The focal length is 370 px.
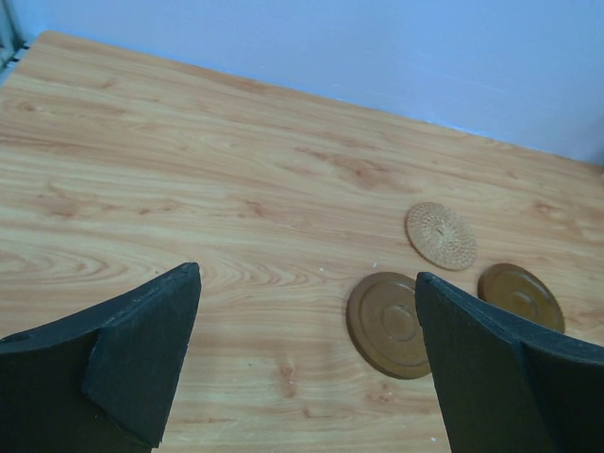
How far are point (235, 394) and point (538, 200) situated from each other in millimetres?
543

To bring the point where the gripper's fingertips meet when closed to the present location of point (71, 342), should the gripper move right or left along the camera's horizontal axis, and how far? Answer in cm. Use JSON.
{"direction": "left", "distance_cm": 4.5}

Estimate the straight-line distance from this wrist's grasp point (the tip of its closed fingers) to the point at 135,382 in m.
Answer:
0.073

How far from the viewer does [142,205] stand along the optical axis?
36.8 centimetres

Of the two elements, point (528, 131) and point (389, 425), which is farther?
point (528, 131)

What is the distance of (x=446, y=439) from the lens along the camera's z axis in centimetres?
32.2

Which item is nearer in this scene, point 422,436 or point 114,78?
point 422,436

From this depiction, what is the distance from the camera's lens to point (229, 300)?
338 mm

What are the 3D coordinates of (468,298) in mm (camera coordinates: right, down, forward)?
(47, 20, 108)

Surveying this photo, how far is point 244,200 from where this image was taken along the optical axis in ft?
1.343

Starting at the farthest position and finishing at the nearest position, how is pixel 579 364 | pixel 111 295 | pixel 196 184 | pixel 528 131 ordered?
pixel 528 131 > pixel 196 184 > pixel 111 295 > pixel 579 364

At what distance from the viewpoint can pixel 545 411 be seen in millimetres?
66

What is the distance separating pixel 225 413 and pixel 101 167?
27.2 centimetres

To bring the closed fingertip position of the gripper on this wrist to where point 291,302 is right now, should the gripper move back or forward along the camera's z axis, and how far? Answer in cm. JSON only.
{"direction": "forward", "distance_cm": 20.5}

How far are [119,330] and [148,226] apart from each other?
0.961ft

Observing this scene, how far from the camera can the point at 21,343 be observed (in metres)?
0.067

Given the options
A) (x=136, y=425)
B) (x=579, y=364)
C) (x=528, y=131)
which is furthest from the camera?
(x=528, y=131)

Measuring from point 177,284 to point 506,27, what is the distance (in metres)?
0.566

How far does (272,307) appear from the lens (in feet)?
1.136

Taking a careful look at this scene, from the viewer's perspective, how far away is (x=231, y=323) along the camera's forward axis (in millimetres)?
326

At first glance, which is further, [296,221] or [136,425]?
[296,221]

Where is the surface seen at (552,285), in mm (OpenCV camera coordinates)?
(319, 72, 475)

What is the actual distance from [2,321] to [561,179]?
783mm

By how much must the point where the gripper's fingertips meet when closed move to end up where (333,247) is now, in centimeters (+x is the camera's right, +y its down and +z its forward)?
(2.9, 0.1, 25.9)

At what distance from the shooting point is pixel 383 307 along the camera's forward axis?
0.373 meters

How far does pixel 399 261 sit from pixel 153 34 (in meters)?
0.436

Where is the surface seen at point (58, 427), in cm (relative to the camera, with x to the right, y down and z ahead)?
(-4.7, 3.7, 6.9)
